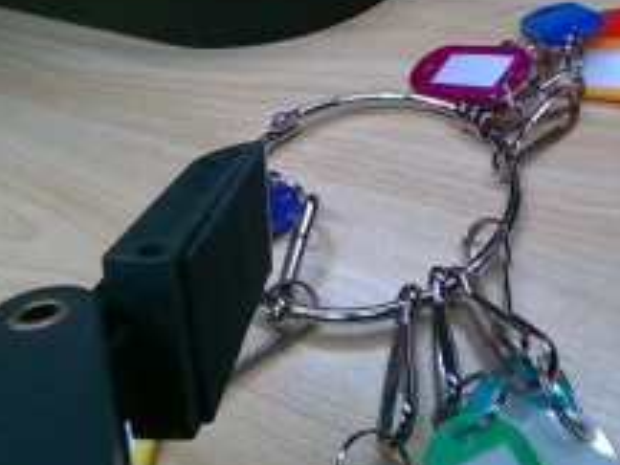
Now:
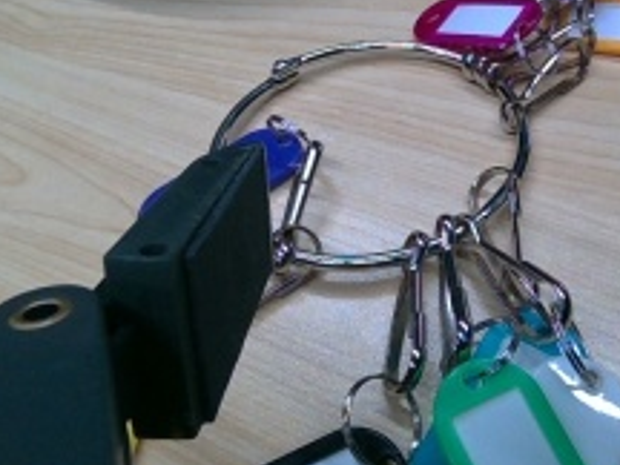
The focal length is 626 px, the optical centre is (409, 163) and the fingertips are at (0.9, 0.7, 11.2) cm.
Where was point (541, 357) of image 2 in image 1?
[530, 409]
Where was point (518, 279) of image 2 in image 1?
[507, 333]
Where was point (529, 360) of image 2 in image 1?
[518, 412]
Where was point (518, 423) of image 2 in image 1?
out of view
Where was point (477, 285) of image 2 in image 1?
[469, 336]
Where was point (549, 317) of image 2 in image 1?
[536, 370]
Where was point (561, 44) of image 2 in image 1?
[551, 92]
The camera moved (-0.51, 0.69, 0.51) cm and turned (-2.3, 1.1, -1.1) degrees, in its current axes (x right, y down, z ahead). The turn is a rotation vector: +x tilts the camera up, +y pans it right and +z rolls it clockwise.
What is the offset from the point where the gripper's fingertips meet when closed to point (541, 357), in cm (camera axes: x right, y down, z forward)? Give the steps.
Same point in image 1: (530, 409)
Lens distortion: small
Corrected for the turn = (530, 409) rotated by (2.3, -1.1, 1.1) degrees = (511, 382)
Shift in x = 511 - 541 = -30 px
Pixels from centre = 511 - 409 = 102 px
Depth = (focal length * move right - pixels from centre * move ahead) / shift = (626 * (-0.51) - 102 * 0.51) / (-30) = (-319.26 - 52.02) / (-30) = -371.28 / (-30) = 12.4 cm
Right of the camera = (x - centre x) * depth / focal length = (541 - 409) * 12.4 / 626 = 2.6 cm
Down from the camera = (y - centre y) * depth / focal length = (357 - 163) * 12.4 / 626 = 3.8 cm
Offset = (right, down, depth) - fingertips = (2.6, 3.8, 12.4) - (0.9, 0.7, 11.2) = (1.7, 3.1, 1.2) cm
Is that point where the fingertips would close? no
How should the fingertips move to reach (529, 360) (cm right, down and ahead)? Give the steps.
Same point in image 1: (518, 412)
Lens distortion: small
Corrected for the turn = (518, 412) rotated by (2.3, -1.1, 1.1) degrees = (500, 385)
Shift in x = 500 - 529 = -29 px
Pixels from centre = 500 - 409 = 91 px
Depth = (focal length * move right - pixels from centre * move ahead) / shift = (626 * (-0.51) - 91 * 0.51) / (-29) = (-319.26 - 46.41) / (-29) = -365.67 / (-29) = 12.6 cm
Right of the camera = (x - centre x) * depth / focal length = (529 - 409) * 12.6 / 626 = 2.4 cm
Down from the camera = (y - centre y) * depth / focal length = (360 - 163) * 12.6 / 626 = 4.0 cm
Offset = (right, down, depth) - fingertips = (2.4, 4.0, 12.6) - (0.9, 0.7, 11.2) = (1.5, 3.3, 1.4) cm
Is that point where the fingertips would close? no
